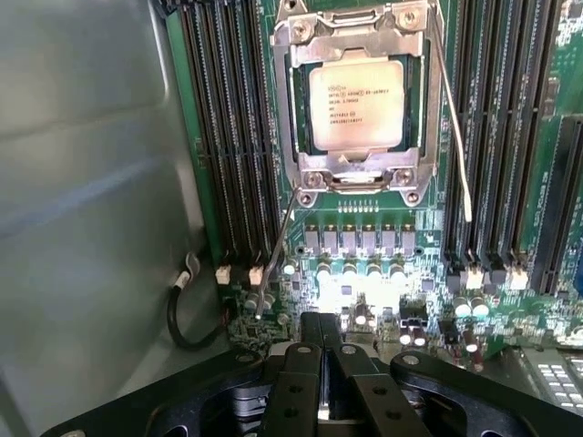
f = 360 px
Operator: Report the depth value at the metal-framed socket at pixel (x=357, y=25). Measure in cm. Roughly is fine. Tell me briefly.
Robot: Its depth is about 15 cm.
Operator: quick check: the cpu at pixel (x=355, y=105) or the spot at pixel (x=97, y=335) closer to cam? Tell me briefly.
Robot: The spot at pixel (x=97, y=335) is in front.
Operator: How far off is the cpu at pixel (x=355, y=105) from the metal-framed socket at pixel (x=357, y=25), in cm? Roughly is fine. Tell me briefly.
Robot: The distance is about 3 cm.
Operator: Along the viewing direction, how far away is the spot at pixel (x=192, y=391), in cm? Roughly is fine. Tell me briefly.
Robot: 9 cm from the camera.
